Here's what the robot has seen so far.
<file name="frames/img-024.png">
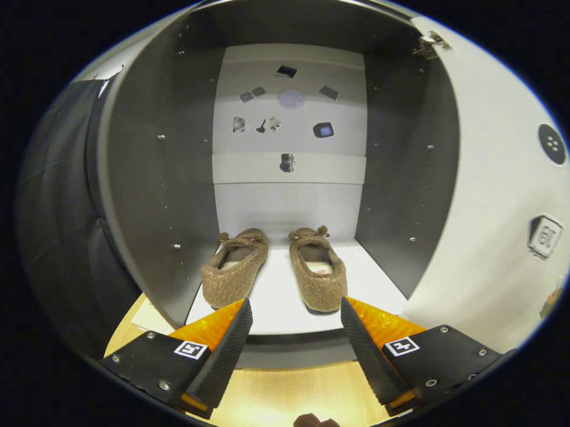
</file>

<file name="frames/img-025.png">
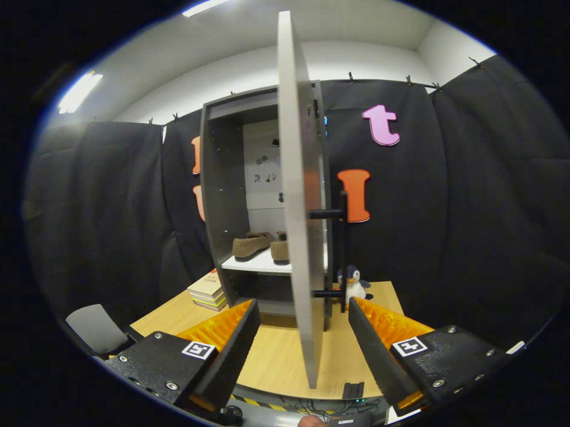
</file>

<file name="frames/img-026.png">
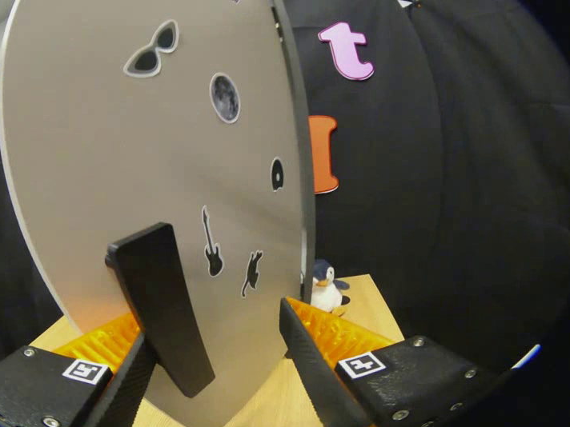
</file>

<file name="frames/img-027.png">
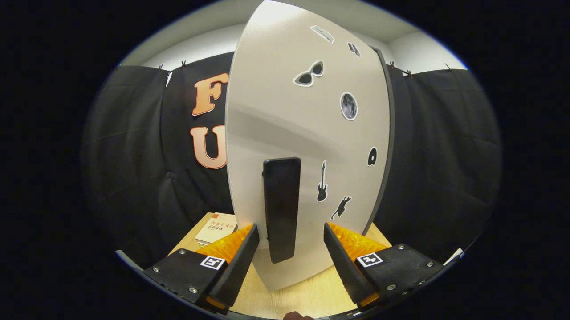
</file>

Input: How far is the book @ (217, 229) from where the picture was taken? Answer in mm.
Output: 550 mm
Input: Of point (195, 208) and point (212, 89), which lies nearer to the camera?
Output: point (212, 89)
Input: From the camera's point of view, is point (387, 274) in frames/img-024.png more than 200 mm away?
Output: yes
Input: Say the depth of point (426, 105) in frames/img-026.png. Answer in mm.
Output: 742 mm
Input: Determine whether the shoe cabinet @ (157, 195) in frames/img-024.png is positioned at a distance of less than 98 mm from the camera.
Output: no
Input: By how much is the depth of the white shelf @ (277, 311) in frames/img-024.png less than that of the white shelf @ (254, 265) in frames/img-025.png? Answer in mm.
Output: 344 mm
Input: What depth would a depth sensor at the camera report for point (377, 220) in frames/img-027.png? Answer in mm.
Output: 877 mm
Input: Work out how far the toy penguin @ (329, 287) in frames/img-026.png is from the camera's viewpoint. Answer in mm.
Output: 721 mm
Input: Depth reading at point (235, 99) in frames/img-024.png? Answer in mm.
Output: 345 mm
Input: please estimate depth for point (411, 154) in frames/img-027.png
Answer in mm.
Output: 725 mm
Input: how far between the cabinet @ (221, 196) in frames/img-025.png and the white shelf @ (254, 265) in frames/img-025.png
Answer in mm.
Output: 288 mm
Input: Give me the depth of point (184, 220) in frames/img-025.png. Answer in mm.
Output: 1201 mm
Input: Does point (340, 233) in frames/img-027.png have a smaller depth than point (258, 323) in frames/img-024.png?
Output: yes
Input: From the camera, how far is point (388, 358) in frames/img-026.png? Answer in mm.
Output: 80 mm
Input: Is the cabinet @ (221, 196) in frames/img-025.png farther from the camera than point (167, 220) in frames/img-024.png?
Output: yes
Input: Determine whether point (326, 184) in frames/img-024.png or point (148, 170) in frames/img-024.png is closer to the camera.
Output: point (148, 170) in frames/img-024.png
